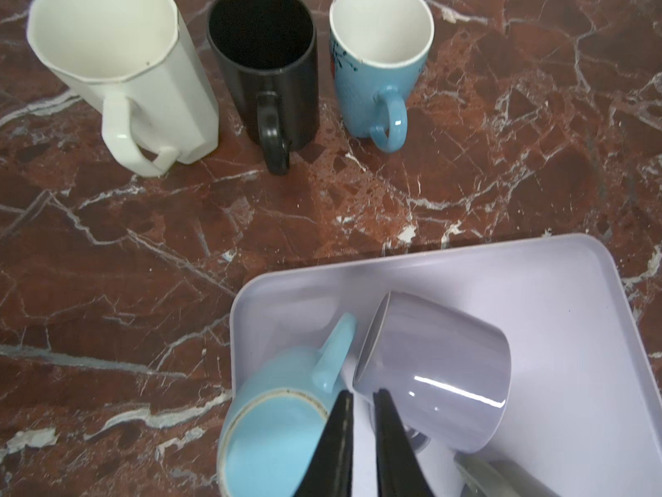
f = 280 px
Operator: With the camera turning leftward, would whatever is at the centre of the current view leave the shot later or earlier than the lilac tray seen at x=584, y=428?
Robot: Later
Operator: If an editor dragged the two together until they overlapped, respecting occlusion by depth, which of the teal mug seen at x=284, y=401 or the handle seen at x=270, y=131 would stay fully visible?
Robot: The teal mug
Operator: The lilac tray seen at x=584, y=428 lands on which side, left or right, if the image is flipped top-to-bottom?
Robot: Right
